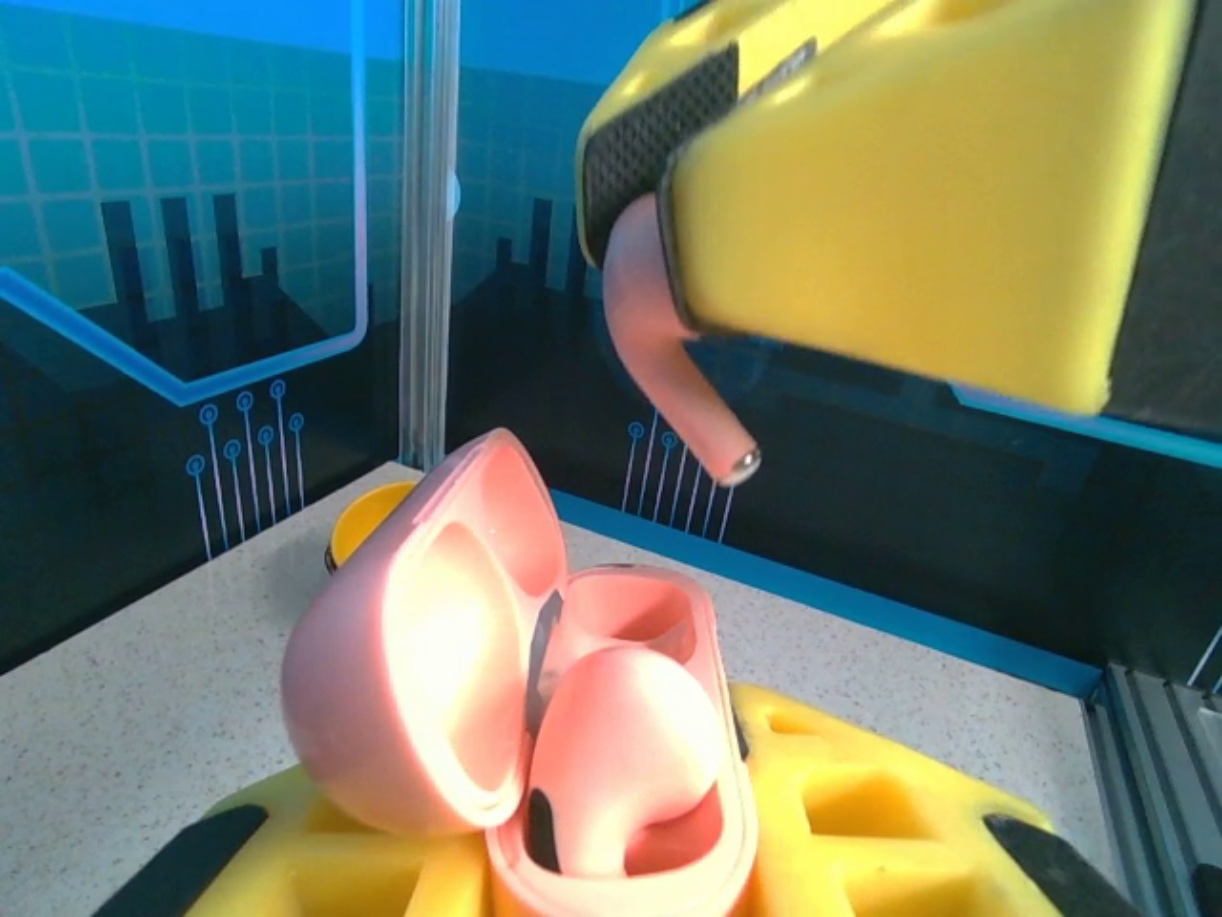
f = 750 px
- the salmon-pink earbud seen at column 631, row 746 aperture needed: 0.014 meters
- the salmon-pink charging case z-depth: 0.058 meters
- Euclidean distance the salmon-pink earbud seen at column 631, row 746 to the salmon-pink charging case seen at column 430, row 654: 0.017 meters
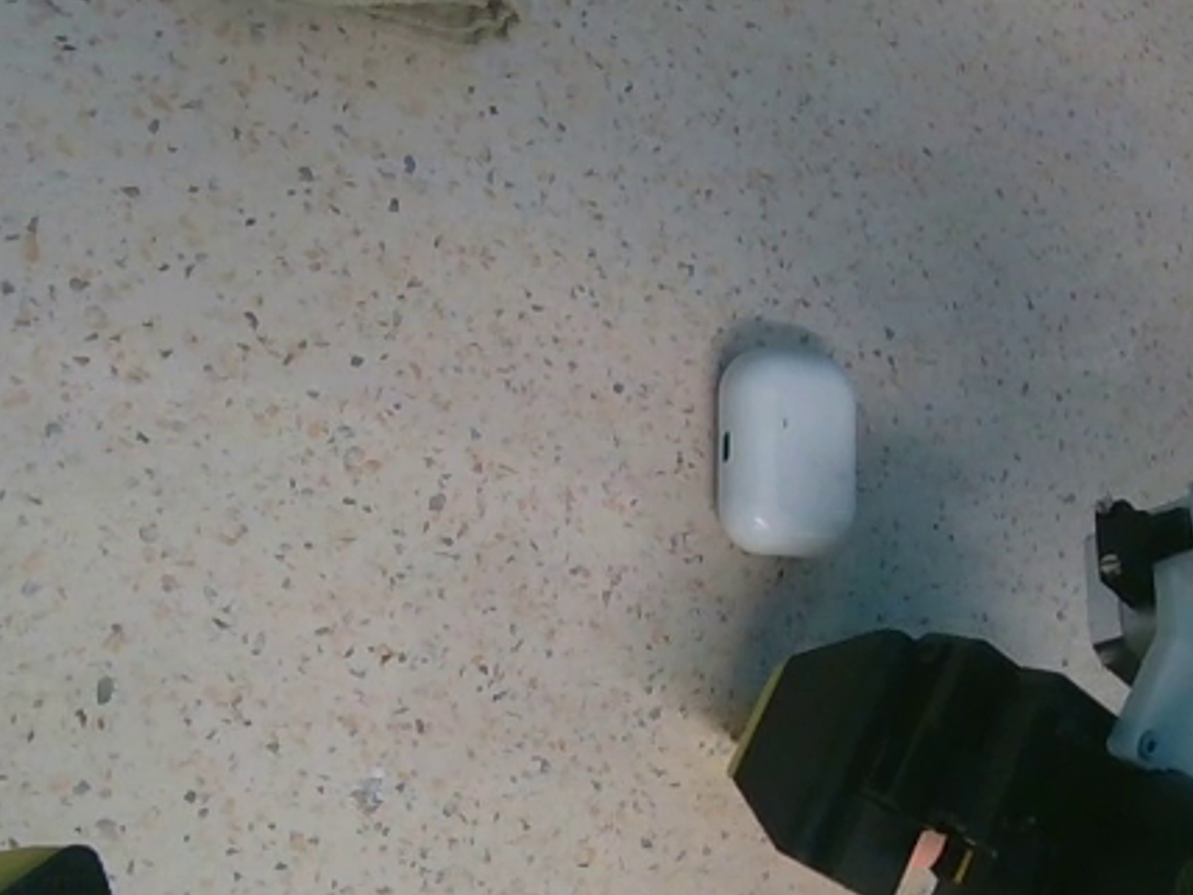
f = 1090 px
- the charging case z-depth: 0.304 meters
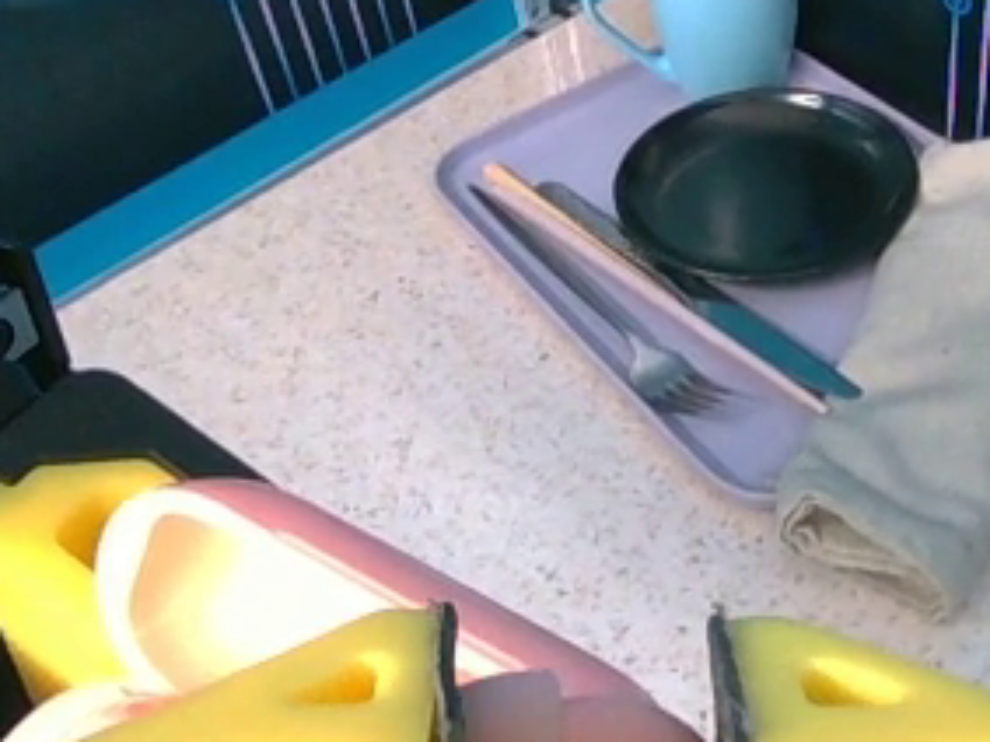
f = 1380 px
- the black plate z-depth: 0.697 meters
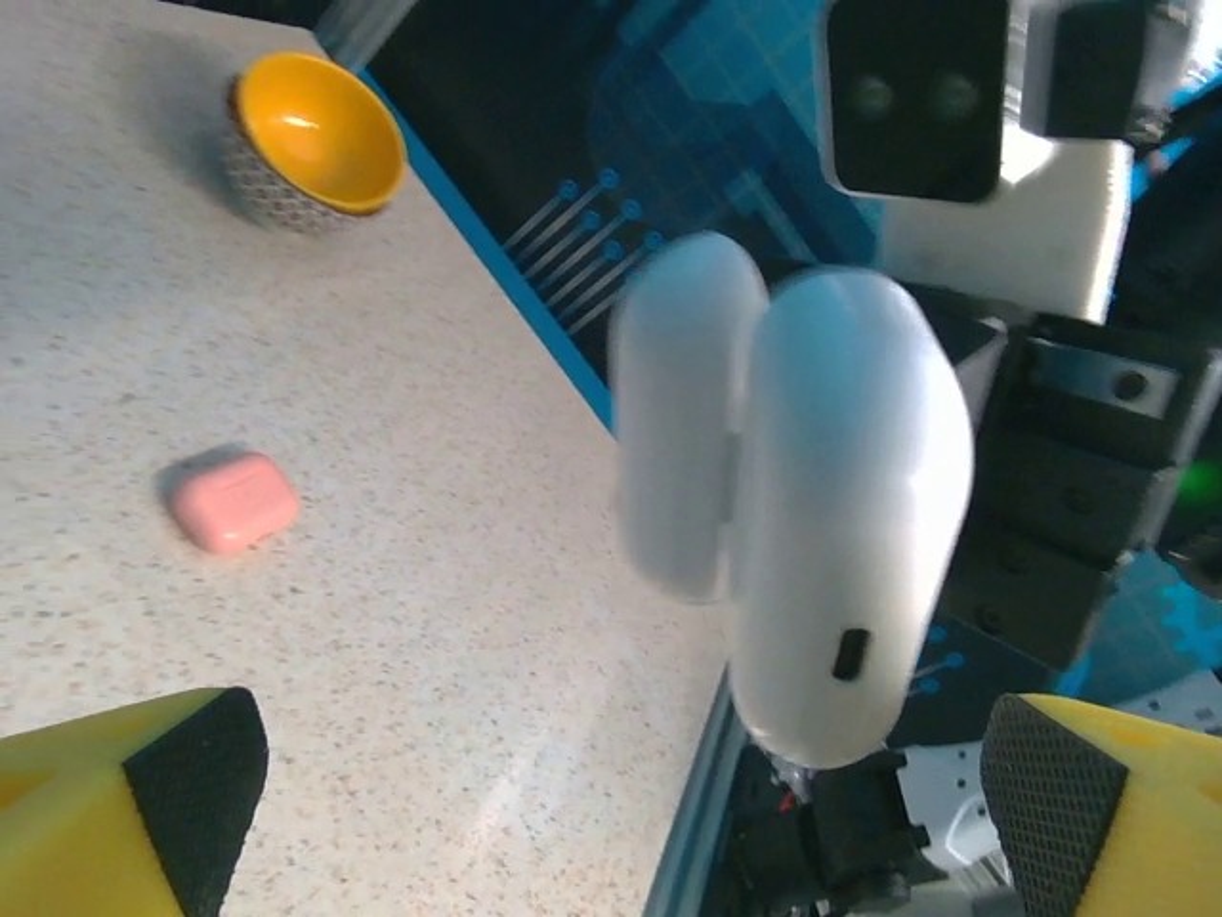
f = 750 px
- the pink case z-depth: 0.370 meters
